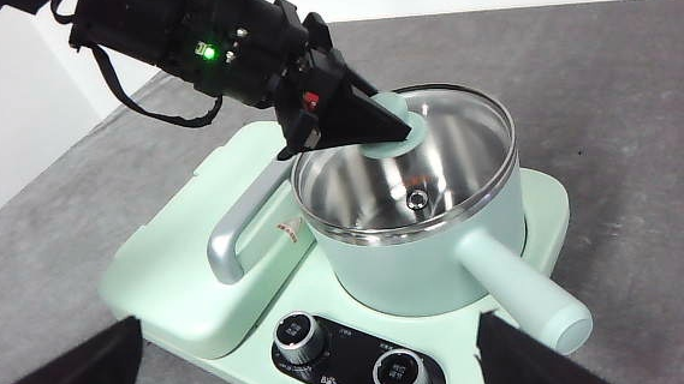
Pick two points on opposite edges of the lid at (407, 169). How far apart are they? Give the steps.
Actual span ≈ 15.0 cm
Endpoints: (319, 230), (501, 107)
Span in the image = sqrt((501 - 319)^2 + (230 - 107)^2) = 220 px
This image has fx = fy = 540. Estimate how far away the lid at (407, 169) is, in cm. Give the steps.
Distance = focal length * actual span / span in the image = 540 * 15.0 / 220 = 36.8 cm
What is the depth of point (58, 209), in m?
0.798
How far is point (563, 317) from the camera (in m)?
0.276
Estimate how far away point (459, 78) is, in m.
0.682
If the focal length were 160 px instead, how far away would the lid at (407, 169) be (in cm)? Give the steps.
Distance = focal length * actual span / span in the image = 160 * 15.0 / 220 = 10.9 cm
